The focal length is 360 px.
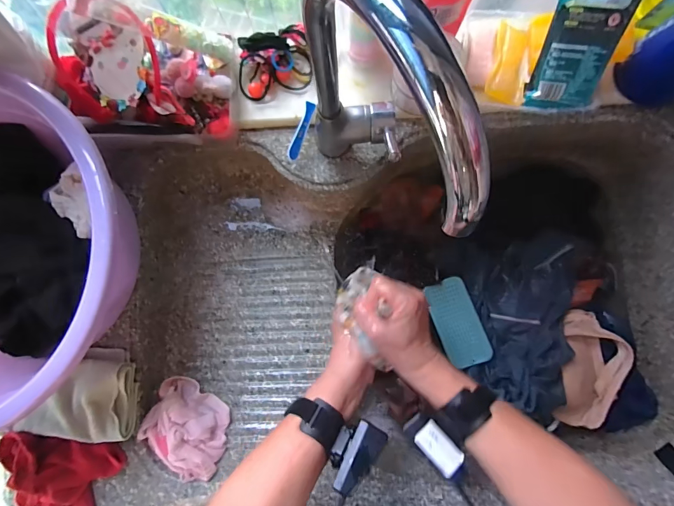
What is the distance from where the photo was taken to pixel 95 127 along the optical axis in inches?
16.79

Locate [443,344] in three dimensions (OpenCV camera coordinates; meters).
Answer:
(0.172, 0.147, 0.594)

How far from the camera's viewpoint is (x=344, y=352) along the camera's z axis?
1.350ft

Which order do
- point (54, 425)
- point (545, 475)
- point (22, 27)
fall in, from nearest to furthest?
point (545, 475) → point (22, 27) → point (54, 425)

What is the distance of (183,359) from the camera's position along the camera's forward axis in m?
0.539

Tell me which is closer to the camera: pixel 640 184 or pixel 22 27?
pixel 22 27

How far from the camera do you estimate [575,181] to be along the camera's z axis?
2.119 feet

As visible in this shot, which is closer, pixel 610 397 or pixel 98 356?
pixel 98 356

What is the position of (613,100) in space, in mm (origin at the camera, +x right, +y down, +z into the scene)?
(358, -198, 476)

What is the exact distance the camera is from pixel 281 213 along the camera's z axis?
1.943 ft

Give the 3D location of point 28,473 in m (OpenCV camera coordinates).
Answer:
(-0.405, 0.289, 0.456)

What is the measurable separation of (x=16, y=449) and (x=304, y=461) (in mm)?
419

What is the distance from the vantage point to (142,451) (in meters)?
0.491

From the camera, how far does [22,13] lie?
0.392m

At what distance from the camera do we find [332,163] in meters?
0.495

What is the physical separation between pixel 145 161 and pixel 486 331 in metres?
0.591

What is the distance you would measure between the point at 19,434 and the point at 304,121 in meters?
0.563

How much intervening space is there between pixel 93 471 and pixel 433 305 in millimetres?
542

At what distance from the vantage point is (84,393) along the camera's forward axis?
47.2cm

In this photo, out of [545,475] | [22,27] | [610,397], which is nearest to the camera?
[545,475]

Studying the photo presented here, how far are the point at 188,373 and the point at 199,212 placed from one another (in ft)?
0.847

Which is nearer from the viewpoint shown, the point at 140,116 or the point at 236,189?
the point at 140,116

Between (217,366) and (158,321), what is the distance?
0.119 meters
